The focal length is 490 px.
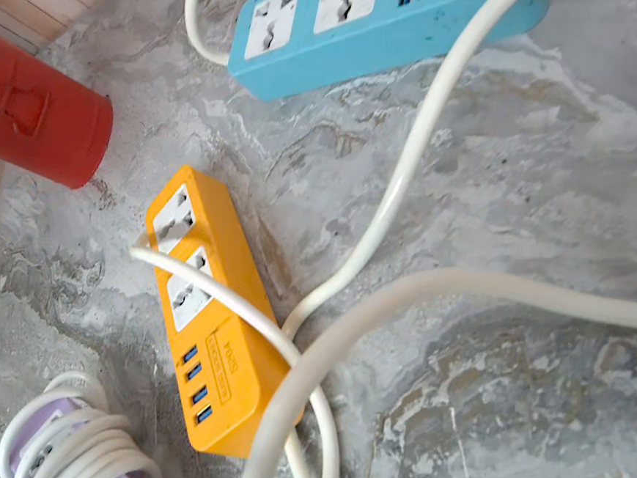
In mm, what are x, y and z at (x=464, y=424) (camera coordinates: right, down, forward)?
(53, 66, 196)

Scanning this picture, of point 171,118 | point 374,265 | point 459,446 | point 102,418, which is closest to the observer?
point 459,446

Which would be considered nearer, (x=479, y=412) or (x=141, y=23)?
(x=479, y=412)

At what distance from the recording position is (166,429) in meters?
0.289

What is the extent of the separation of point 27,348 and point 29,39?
16.73 inches

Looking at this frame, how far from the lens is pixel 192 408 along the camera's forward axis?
228 millimetres

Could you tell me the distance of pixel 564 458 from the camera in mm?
177

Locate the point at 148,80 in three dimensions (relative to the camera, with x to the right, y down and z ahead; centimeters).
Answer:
(-15.2, -13.0, 41.9)

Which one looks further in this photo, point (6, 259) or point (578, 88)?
point (6, 259)

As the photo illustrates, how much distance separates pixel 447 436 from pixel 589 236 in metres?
0.084

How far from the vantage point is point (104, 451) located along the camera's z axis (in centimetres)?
24.5

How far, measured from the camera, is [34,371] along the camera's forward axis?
0.410m

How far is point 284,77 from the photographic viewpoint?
0.934 feet

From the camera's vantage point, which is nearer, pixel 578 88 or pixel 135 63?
pixel 578 88

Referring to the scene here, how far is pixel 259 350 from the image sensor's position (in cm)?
22.1

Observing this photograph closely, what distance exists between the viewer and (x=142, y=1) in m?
0.465

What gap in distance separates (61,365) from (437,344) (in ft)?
1.063

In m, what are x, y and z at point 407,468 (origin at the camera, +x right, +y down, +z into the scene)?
(0.034, 0.086, 0.203)

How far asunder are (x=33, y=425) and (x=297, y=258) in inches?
7.49

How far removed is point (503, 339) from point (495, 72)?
0.343ft

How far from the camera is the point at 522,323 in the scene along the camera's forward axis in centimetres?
19.6

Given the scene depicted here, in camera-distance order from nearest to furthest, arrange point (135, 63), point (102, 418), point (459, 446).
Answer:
1. point (459, 446)
2. point (102, 418)
3. point (135, 63)

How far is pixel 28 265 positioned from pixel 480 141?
0.456m
